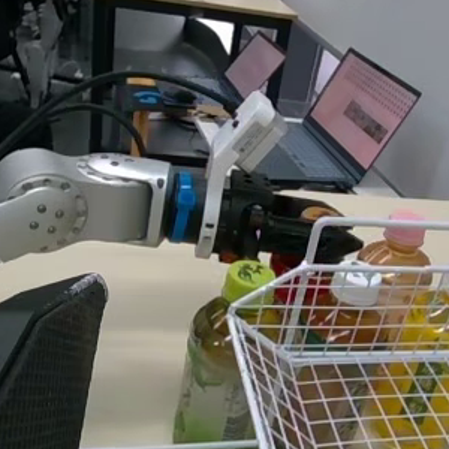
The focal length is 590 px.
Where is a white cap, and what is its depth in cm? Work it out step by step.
Pixel: (356, 288)
Edge pixels: (331, 285), (380, 285)
Span in pixels = 380 - 331 = 49 px
Real span ≈ 2.9 cm
Depth = focal length * real span / span in pixels = 590 * 2.9 / 49 = 34.9 cm
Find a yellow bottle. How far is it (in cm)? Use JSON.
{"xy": [416, 406], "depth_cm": 42.7}
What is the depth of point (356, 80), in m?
1.205
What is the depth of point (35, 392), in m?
0.070
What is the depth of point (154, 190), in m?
0.369
